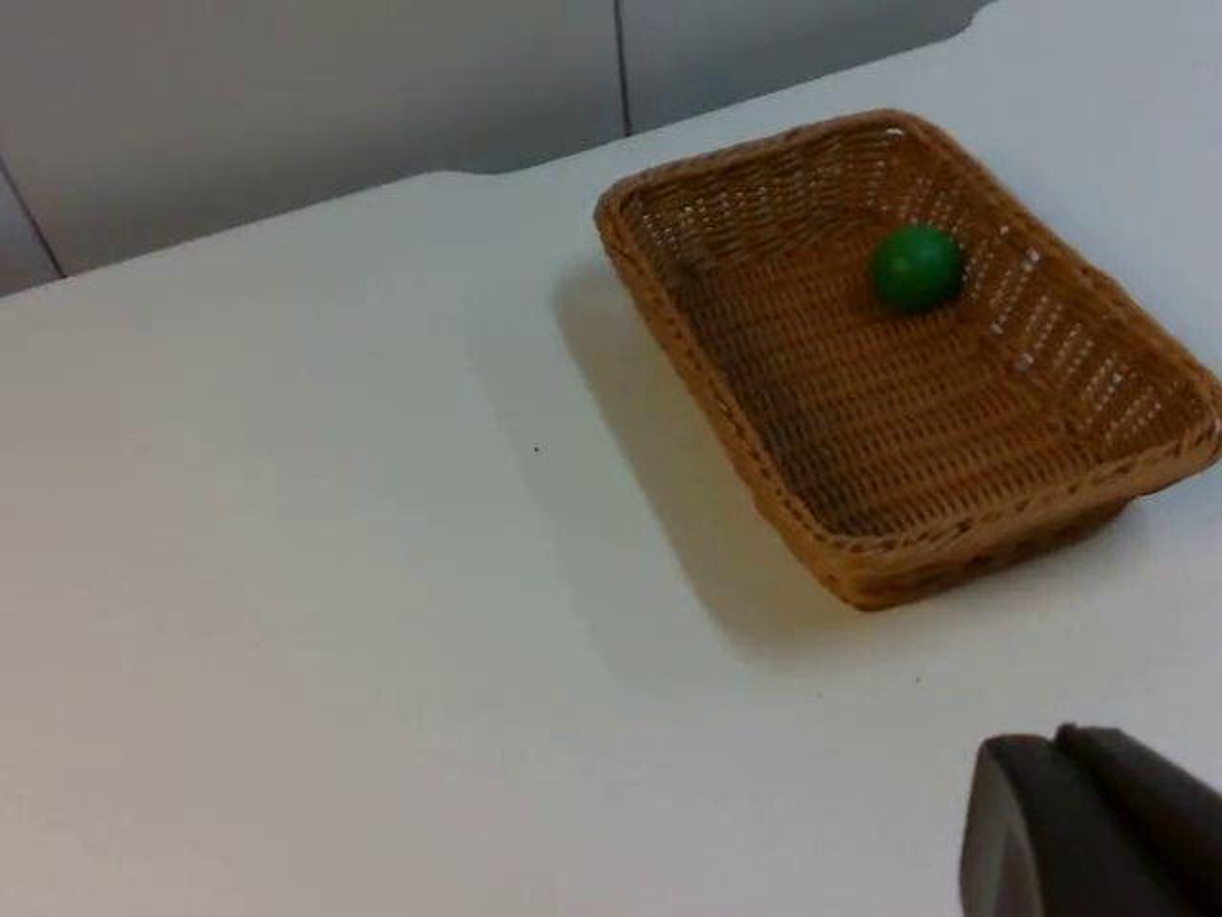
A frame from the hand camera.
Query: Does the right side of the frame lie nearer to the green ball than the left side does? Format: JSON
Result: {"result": "yes"}
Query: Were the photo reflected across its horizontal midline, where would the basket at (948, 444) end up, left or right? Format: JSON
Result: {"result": "right"}
